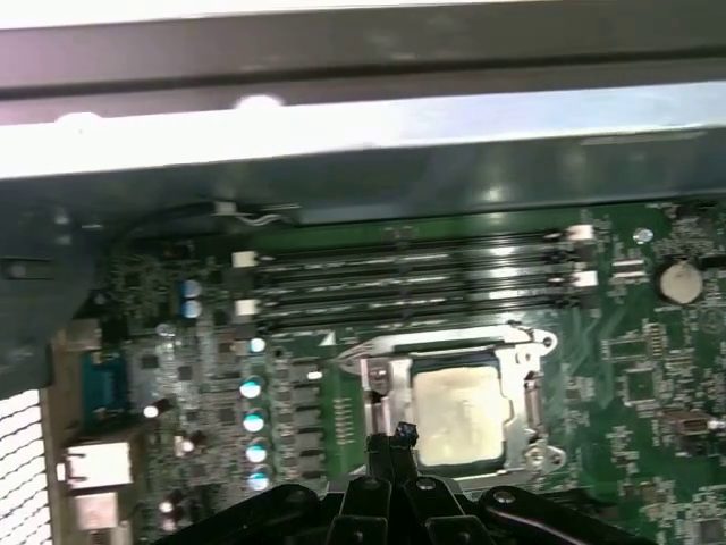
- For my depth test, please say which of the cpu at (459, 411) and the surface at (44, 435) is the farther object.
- The cpu at (459, 411) is the more distant one.
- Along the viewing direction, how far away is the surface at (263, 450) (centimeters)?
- The surface at (263, 450) sits about 20.0 centimeters away.
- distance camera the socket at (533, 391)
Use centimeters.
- Depth: 20.9 centimeters.
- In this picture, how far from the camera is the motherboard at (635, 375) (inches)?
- Depth: 8.6 inches.
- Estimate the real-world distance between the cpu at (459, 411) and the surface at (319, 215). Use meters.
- I get 0.109 meters.
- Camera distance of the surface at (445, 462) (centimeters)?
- Approximately 20.5 centimeters.
